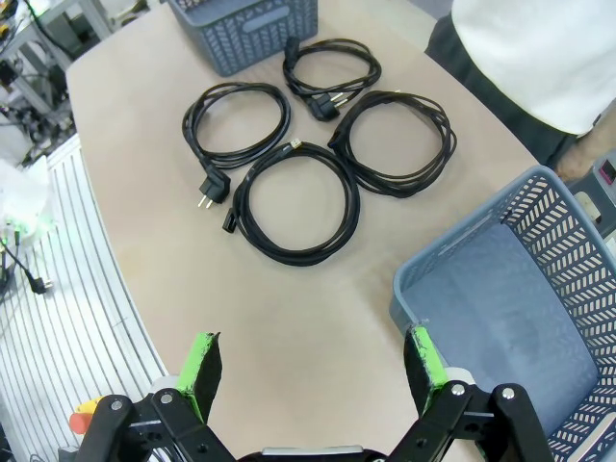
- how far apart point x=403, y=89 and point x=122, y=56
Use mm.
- About 589 millimetres
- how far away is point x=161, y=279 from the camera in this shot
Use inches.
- About 17 inches
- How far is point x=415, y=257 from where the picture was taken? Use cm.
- About 28 centimetres
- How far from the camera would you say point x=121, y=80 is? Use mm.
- About 581 millimetres
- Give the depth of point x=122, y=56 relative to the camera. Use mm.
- About 610 millimetres
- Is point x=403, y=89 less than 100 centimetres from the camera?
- Yep
